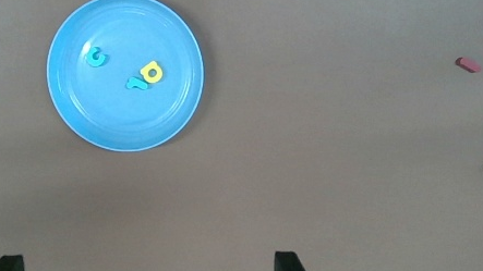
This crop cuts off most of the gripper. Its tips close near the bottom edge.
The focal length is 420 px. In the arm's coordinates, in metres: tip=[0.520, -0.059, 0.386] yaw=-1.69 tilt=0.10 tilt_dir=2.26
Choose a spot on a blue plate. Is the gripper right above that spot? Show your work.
Blue plate: at (100, 114)
Spot straight below the gripper: (191, 105)
Gap right in the image ≈ -0.119 m
Gap up in the image ≈ -0.013 m
Image right, in the arm's axes = (cos(yaw), sin(yaw)) = (cos(-1.69), sin(-1.69)) = (-0.119, -0.993)
Image up, in the arm's axes = (-sin(yaw), cos(yaw)) = (0.993, -0.119)
Move = gap right × image right + gap up × image up = -0.119 × (-0.119, -0.993) + (-0.013) × (0.993, -0.119) = (0.001, 0.120) m
Goal = tip + move = (0.520, -0.059) + (0.001, 0.120) = (0.521, 0.061) m
Length of the move = √(0.001² + 0.120²) = 0.120 m
Lined up (within 0.02 m)? 0.120 ≥ 0.02, so no
